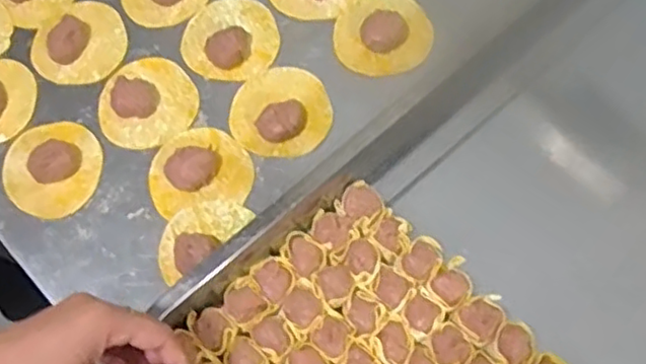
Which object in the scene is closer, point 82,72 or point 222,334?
point 222,334

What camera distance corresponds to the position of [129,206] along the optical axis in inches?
20.85

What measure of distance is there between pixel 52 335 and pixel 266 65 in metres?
0.30

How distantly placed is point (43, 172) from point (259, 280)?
200mm

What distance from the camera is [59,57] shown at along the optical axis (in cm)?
56.7

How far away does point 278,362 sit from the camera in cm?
45.9

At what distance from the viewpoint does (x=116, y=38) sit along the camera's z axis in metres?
0.59

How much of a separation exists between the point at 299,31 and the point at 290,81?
0.164ft

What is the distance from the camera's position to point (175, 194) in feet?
1.75

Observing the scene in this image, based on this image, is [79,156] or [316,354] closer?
[316,354]

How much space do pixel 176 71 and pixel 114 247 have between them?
0.16 meters

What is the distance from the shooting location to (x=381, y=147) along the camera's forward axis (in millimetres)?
512

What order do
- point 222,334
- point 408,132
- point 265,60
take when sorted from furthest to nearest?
point 265,60 → point 408,132 → point 222,334

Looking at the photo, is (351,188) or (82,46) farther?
(82,46)

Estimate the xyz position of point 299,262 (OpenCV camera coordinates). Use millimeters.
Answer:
(-17, 58, 481)

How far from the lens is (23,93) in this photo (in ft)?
1.87

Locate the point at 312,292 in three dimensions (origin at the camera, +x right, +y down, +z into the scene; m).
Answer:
(-0.008, 0.079, 0.479)

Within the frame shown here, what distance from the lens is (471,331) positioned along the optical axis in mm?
465

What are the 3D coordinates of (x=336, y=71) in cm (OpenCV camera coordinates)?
(1.0, -9.1, 57.3)

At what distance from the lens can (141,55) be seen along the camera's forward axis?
0.58 metres

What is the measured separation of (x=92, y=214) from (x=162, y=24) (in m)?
0.18

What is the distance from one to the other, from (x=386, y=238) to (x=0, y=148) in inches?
12.84

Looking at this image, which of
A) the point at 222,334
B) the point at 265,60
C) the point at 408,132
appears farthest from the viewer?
the point at 265,60
